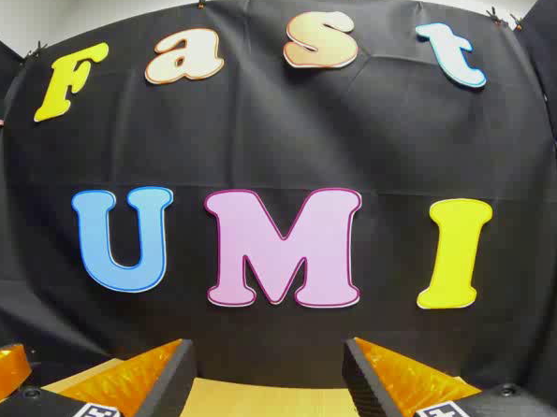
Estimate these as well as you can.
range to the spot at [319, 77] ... 0.689 metres.
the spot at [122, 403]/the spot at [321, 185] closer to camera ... The spot at [122, 403].
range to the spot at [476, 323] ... 0.609 metres.
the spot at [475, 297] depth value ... 0.613 metres.
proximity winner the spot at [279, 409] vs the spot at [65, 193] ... The spot at [279, 409].
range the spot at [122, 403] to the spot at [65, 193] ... 0.825 metres.
